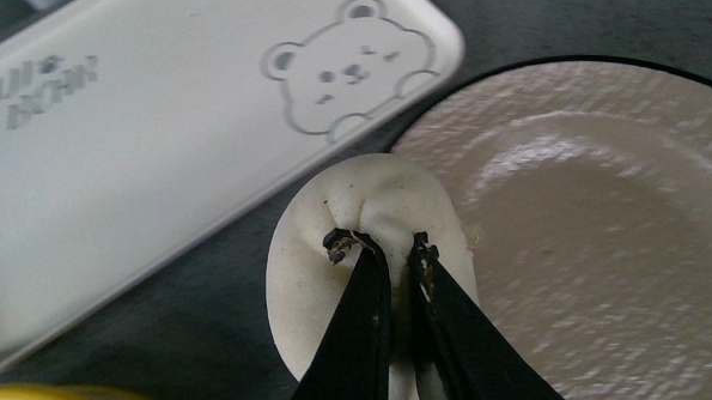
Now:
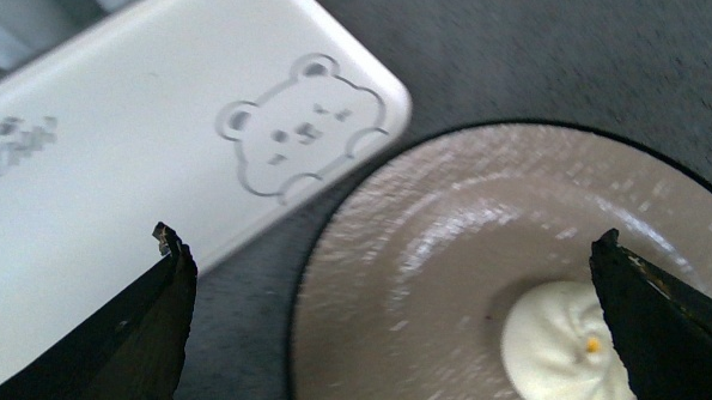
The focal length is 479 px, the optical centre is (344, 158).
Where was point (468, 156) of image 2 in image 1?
[529, 92]
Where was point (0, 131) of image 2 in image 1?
[42, 69]
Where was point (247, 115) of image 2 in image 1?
[292, 56]
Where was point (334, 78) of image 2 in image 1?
[381, 20]
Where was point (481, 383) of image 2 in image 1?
[539, 314]
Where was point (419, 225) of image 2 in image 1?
[477, 161]
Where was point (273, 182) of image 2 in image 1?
[321, 121]
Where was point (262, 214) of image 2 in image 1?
[310, 153]
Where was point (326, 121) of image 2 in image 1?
[374, 62]
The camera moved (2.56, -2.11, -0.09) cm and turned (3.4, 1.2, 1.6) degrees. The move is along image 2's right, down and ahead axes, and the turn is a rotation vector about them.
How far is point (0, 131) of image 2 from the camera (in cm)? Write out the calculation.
Match in image 1: (42, 69)
Lens distortion: small
Corrected for the turn = (42, 69) rotated by (-3.4, -1.2, -1.6) degrees = (29, 106)
Disparity in x = 29 − 0 = 29 px
Pixels from centre = 29 − 344 = -315 px
Depth = (focal length × move right − pixels from centre × move ahead) ÷ disparity = (479 × 2.56 − (-315) × (-0.09)) ÷ 29 = (1226.24 − 28.35) ÷ 29 = 1197.89 ÷ 29 = 41.3 cm
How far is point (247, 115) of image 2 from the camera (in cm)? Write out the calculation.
Match in image 1: (292, 56)
Lens distortion: small
Corrected for the turn = (292, 56) rotated by (-3.4, -1.2, -1.6) degrees = (280, 87)
Disparity in x = 280 − 247 = 33 px
Pixels from centre = 280 − 344 = -64 px
Depth = (focal length × move right − pixels from centre × move ahead) ÷ disparity = (479 × 2.56 − (-64) × (-0.09)) ÷ 33 = (1226.24 − 5.76) ÷ 33 = 1220.48 ÷ 33 = 37.0 cm
